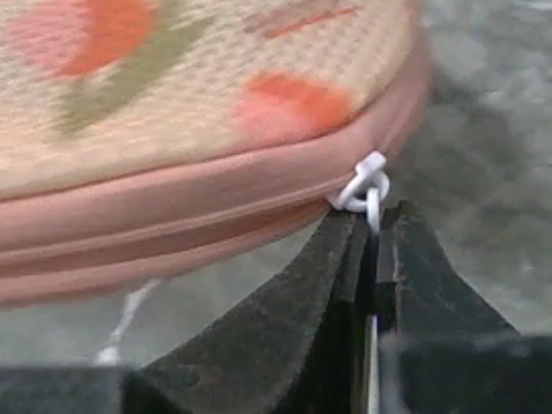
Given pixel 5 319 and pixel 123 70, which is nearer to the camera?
pixel 123 70

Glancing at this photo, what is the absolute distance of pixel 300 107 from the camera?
5.60 inches

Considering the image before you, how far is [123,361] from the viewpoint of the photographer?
0.293 meters

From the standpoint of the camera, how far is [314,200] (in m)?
0.143

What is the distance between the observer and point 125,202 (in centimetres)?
14.5

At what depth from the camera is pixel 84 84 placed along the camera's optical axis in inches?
6.43

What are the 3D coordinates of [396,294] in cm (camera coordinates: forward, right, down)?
(9.8, 1.3, 1.0)

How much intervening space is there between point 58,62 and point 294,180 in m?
0.057

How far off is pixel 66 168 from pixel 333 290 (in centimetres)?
6.6

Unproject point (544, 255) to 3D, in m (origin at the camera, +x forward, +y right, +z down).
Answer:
(0.222, 0.069, 0.013)

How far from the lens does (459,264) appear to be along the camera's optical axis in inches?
9.23

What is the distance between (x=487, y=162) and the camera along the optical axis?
0.757 ft

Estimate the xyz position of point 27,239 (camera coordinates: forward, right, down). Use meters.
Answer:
(0.148, -0.038, 0.005)

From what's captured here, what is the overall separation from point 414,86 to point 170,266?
5.0 centimetres

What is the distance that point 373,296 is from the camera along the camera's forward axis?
0.101 m

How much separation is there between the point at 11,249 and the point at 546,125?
136 mm

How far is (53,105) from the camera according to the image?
0.529 ft

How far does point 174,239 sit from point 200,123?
0.019 metres
